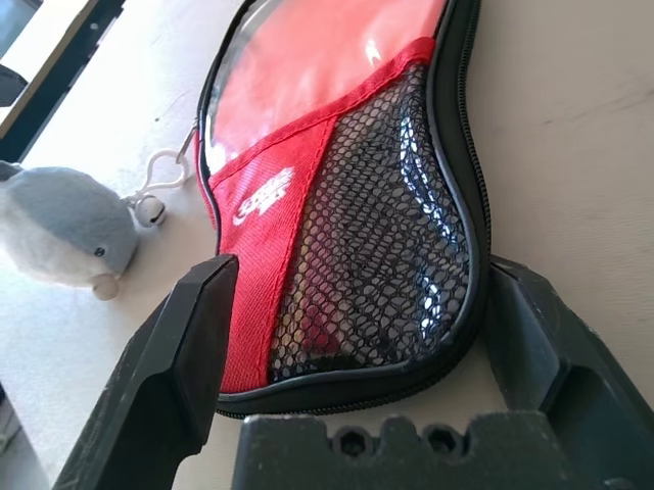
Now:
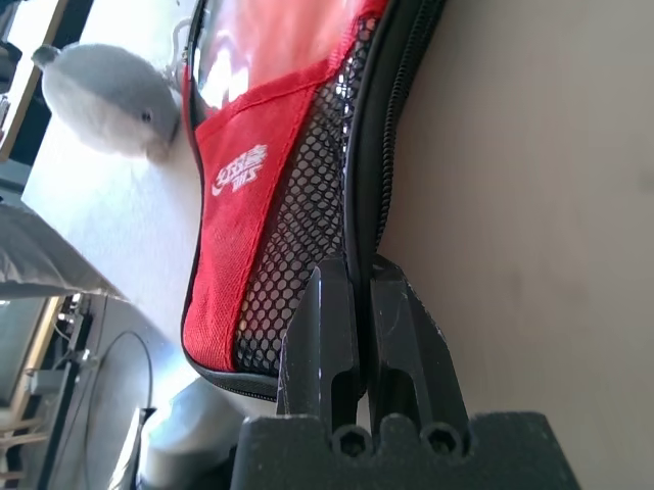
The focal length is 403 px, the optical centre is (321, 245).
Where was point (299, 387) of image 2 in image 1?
on the gripper
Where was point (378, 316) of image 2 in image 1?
on the gripper
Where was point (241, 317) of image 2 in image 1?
moved
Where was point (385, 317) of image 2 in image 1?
on the gripper
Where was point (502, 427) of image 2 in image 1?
on the gripper
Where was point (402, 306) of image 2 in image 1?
on the gripper
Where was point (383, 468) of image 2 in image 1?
on the gripper
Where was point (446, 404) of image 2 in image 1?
on the gripper
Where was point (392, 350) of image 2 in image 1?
on the gripper
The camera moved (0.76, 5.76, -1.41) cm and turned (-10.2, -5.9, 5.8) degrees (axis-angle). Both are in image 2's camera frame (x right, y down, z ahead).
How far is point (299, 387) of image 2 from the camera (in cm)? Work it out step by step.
Same point in image 1: it moves with the camera, so can't triangulate
Estimated depth ≈ 8.0 cm
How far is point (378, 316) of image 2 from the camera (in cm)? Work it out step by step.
Same point in image 1: it moves with the camera, so can't triangulate
Estimated depth ≈ 9.5 cm
